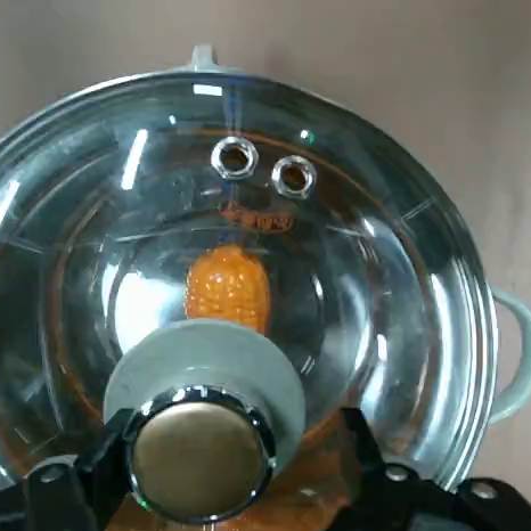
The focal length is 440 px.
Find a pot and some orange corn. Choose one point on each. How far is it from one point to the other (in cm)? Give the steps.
Pot: at (60, 251), depth ~ 20.4 cm
Orange corn: at (227, 284), depth ~ 20.4 cm
Difference across the image ~ 7.9 cm
Depth difference = 20.4 - 20.4 = 0.0 cm
Distance = sqrt(difference across the image**2 + depth difference**2) = sqrt(7.9**2 + 0.0**2) = 7.9 cm
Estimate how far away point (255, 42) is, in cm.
28.4
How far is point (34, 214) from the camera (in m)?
0.185
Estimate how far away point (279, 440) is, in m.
0.137
